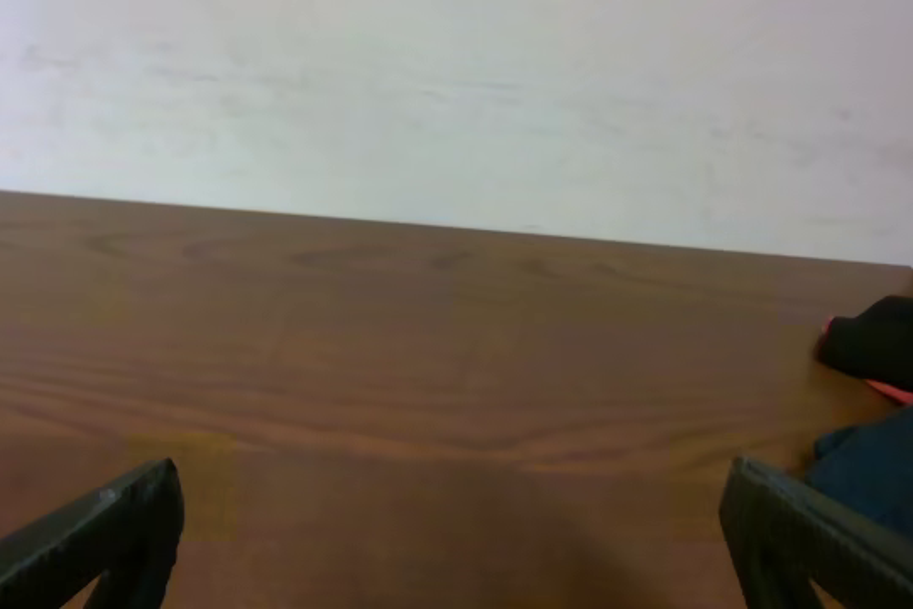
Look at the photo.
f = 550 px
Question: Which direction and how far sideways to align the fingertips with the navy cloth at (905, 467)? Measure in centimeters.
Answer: 23.3 centimeters right

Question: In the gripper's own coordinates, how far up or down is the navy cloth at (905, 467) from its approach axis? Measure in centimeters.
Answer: 12.1 centimeters down

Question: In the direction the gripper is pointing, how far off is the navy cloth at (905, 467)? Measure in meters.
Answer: ~0.147 meters

